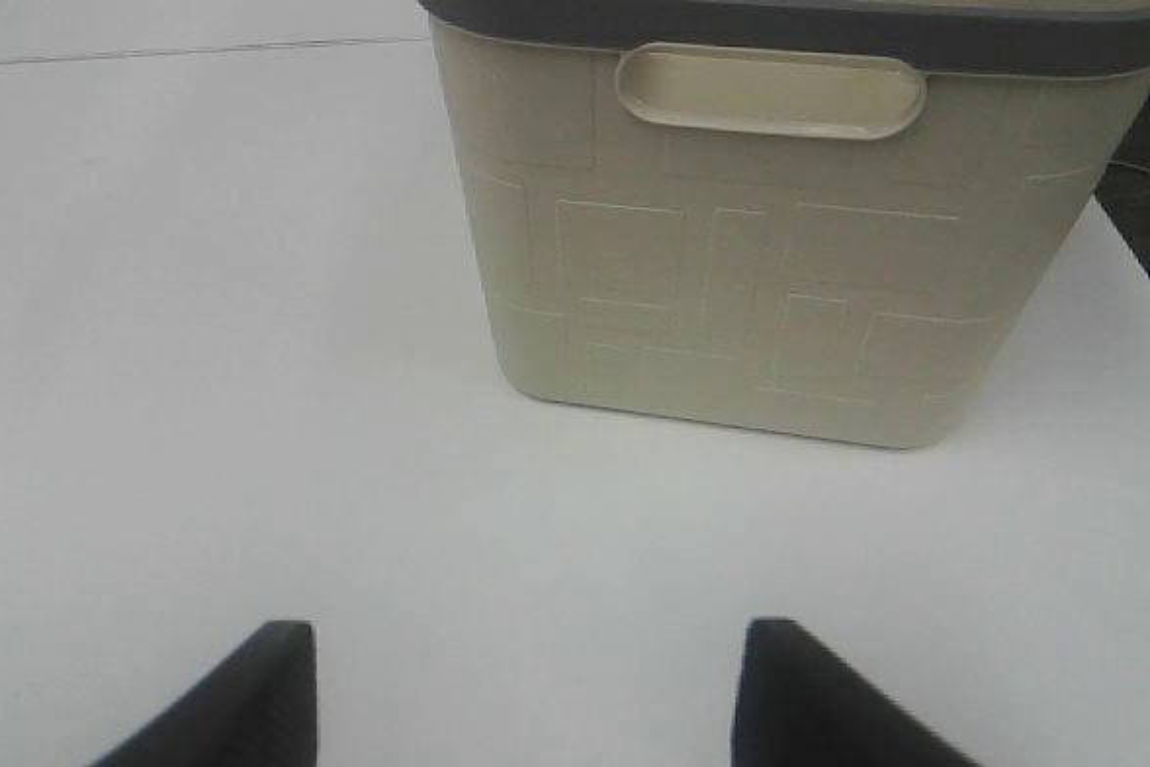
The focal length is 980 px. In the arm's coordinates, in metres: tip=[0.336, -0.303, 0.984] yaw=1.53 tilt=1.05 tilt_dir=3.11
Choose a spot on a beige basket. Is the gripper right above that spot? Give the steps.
Beige basket: at (759, 235)
Going straight down, the gripper lands: below the picture
Gap right in the picture: about 0.088 m
Gap up in the picture: about 0.226 m
Picture right, in the arm's axes = (cos(yaw), sin(yaw)) = (cos(1.53), sin(1.53)) = (0.041, 0.999)
Picture up, in the arm's axes = (-sin(yaw), cos(yaw)) = (-0.999, 0.041)
Move = gap right * picture right + gap up * picture up = 0.088 * (0.041, 0.999) + 0.226 * (-0.999, 0.041) = (-0.222, 0.097) m
Goal = tip + move = (0.336, -0.303) + (-0.222, 0.097) = (0.114, -0.206) m
Distance to move = sqrt((-0.222)^2 + 0.097^2) = 0.242 m
Lined up (within 0.02 m)? 0.242 >= 0.02, so no
